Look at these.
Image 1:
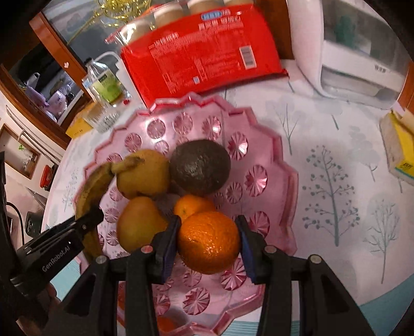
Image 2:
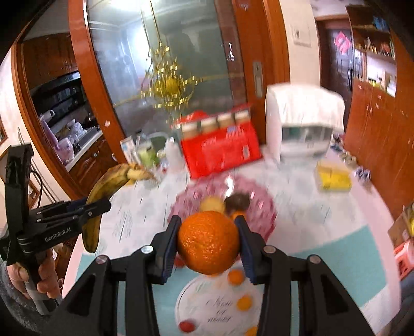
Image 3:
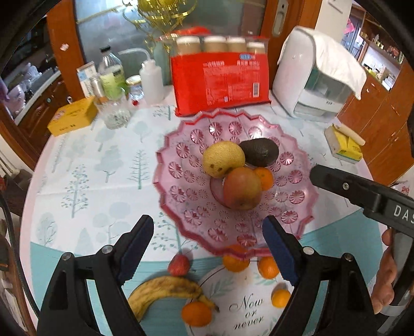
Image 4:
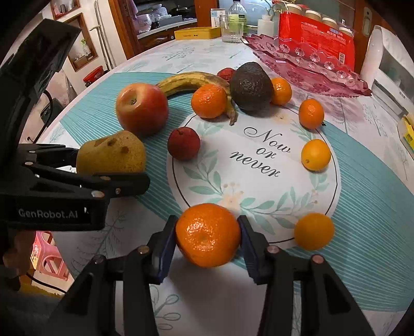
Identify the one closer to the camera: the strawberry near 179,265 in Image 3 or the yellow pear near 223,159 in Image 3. the strawberry
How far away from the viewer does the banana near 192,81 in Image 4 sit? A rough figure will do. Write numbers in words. twenty centimetres
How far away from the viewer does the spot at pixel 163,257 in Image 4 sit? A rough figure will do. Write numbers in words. seven centimetres
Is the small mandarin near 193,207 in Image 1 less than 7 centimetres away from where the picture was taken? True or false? false
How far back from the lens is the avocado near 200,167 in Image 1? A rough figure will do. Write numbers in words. fourteen centimetres
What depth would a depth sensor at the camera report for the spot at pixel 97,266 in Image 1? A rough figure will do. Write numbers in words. six centimetres
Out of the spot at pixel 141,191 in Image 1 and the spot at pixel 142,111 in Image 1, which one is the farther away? the spot at pixel 142,111 in Image 1
